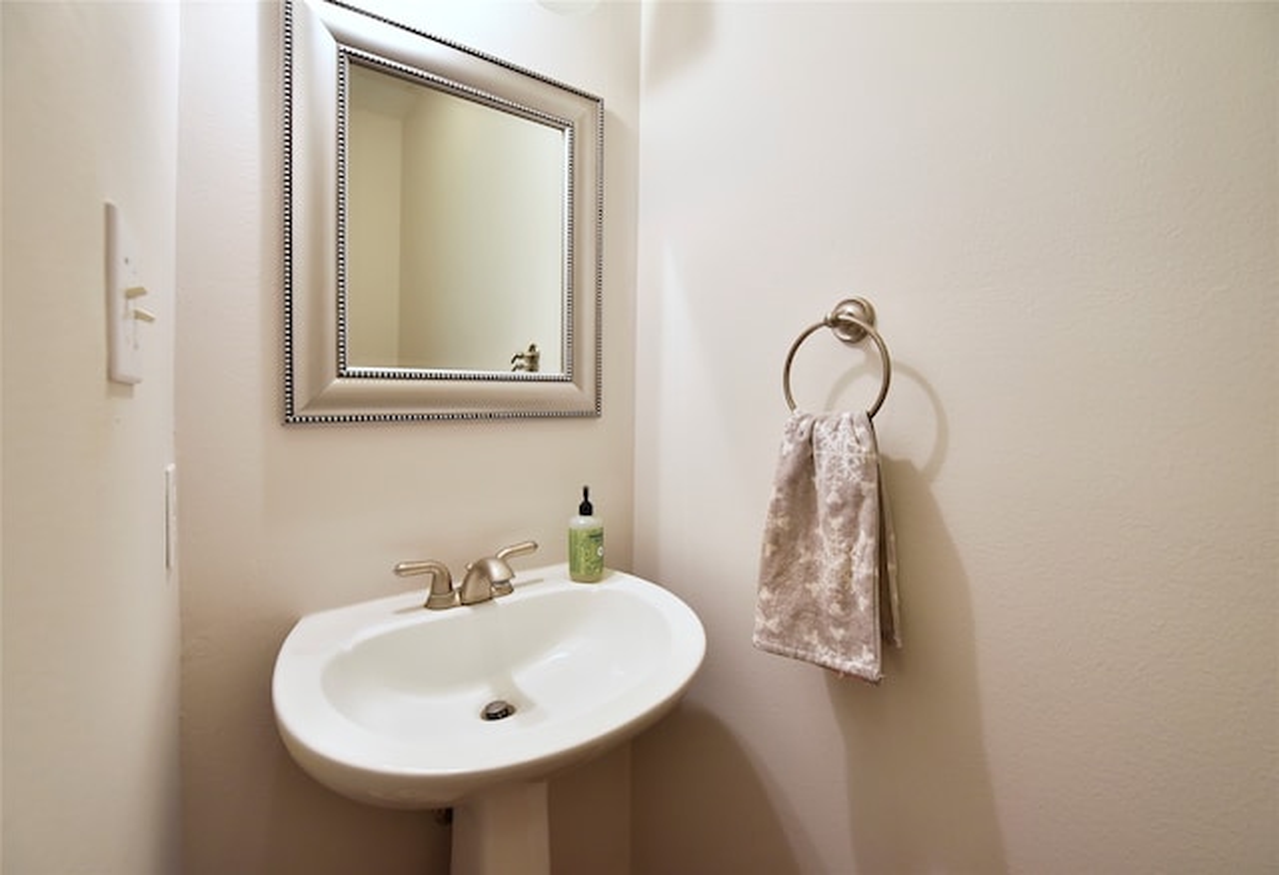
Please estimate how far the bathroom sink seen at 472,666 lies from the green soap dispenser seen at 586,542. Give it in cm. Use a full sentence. The bathroom sink seen at 472,666 and the green soap dispenser seen at 586,542 sit about 24.2cm from each other.
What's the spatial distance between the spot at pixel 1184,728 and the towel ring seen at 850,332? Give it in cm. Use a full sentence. The distance from the spot at pixel 1184,728 to the towel ring seen at 850,332 is 52.2cm.
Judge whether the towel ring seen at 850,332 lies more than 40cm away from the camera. yes
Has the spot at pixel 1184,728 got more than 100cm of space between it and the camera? no
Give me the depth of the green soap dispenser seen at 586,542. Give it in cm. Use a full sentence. The depth at the green soap dispenser seen at 586,542 is 99.0cm.
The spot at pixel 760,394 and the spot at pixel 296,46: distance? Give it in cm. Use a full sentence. The 3D distance between the spot at pixel 760,394 and the spot at pixel 296,46 comes to 76.5cm.
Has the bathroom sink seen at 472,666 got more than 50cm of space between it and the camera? yes
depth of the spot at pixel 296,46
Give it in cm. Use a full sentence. The depth at the spot at pixel 296,46 is 80.4cm.
